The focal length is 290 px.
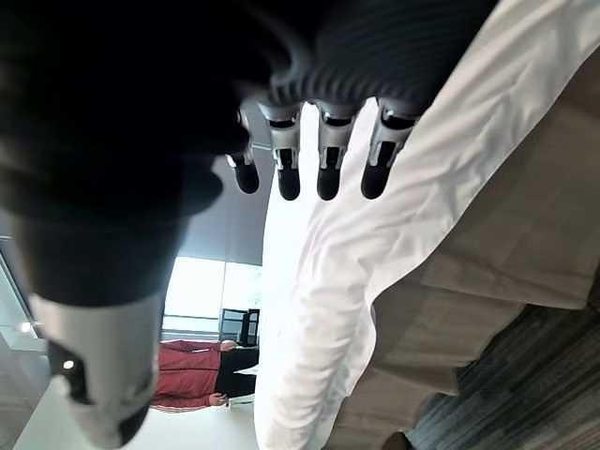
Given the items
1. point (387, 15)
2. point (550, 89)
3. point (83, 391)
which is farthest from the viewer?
point (550, 89)

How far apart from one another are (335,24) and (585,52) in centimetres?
36.7

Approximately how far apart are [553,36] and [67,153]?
0.41 m

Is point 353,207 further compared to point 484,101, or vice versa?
point 353,207

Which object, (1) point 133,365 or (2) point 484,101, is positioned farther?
(2) point 484,101

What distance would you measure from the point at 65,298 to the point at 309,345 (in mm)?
522

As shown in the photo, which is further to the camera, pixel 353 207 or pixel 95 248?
pixel 353 207

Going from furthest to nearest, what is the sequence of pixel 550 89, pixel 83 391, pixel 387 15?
pixel 550 89 > pixel 83 391 > pixel 387 15

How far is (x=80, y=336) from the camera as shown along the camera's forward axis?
0.07m

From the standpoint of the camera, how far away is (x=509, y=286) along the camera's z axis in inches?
18.13

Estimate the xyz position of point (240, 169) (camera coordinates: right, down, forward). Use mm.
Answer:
(-25, -40, 165)

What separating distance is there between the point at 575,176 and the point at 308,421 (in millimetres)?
650

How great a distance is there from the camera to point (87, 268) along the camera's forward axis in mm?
66

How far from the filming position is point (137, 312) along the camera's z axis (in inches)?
3.03

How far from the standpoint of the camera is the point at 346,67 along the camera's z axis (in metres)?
0.07

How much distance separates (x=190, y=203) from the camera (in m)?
0.07

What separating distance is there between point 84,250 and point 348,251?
39.0 centimetres

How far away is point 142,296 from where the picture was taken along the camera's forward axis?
75 mm

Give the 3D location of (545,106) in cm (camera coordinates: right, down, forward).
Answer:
(26.2, -13.5, 29.7)

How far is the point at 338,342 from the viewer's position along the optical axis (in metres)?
0.50

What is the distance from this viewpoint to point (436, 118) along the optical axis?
33.8 cm

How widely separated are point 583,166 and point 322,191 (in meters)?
0.43

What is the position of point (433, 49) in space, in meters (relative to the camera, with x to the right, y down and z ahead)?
(0.036, -0.047, 0.072)
